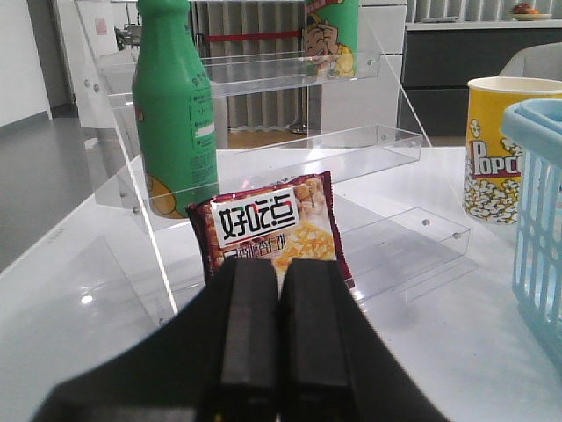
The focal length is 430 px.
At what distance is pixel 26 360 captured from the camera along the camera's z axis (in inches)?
14.33

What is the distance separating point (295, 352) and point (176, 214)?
316 millimetres

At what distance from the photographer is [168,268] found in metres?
0.50

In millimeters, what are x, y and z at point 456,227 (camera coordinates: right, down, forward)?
(232, 48, 576)

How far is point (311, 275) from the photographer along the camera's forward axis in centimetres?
10.5

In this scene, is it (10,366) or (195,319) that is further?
(10,366)

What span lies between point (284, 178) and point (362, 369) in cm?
33.7

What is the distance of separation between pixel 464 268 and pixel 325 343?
0.45 m

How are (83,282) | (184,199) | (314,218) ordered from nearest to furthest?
1. (184,199)
2. (314,218)
3. (83,282)

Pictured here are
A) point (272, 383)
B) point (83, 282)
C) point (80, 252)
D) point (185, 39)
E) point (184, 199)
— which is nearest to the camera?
point (272, 383)

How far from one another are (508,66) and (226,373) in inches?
68.87

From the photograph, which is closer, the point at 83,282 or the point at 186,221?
the point at 186,221

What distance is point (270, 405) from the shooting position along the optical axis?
0.07m

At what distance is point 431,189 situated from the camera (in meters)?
0.70

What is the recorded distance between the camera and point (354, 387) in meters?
0.07

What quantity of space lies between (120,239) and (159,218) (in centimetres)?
21.8

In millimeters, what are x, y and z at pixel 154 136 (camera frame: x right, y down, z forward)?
(-106, -46, 360)

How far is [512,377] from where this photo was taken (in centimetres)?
33.6

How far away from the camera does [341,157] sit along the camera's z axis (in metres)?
0.46

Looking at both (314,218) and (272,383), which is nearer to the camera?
(272,383)

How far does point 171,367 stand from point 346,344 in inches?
1.23

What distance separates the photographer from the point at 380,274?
47.4cm

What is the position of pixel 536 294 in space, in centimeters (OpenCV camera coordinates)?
(21.6, 8.7, 36.9)
